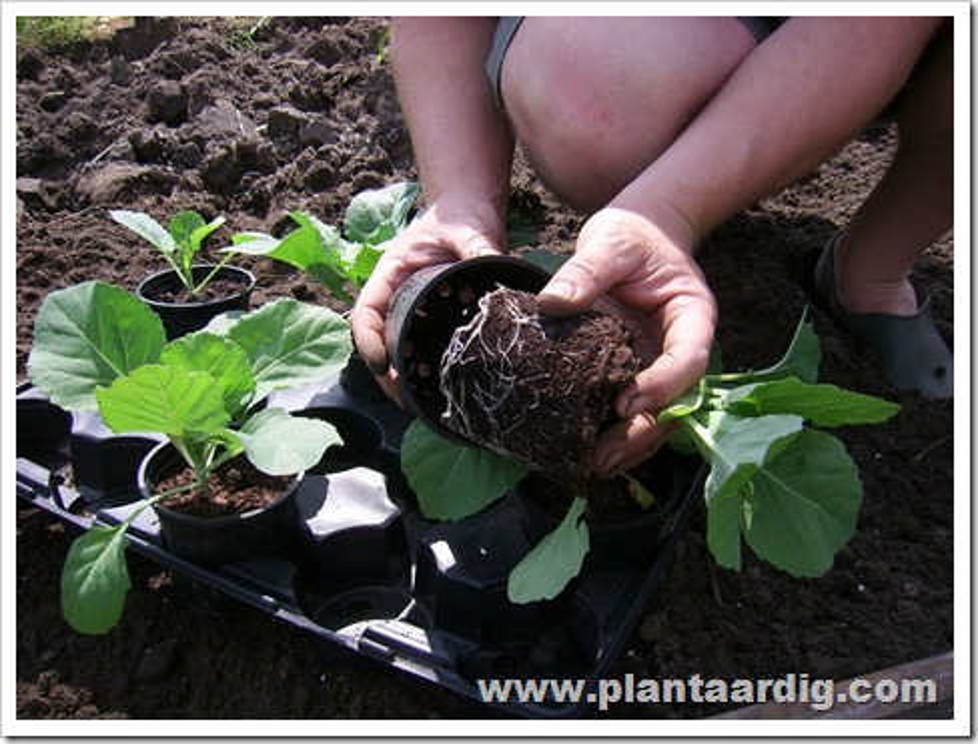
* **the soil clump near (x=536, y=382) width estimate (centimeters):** 8
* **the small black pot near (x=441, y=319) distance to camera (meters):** 0.84
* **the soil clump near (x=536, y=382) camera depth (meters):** 0.76
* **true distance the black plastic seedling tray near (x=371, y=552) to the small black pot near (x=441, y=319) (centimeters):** 14
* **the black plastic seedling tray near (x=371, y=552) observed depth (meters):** 0.87
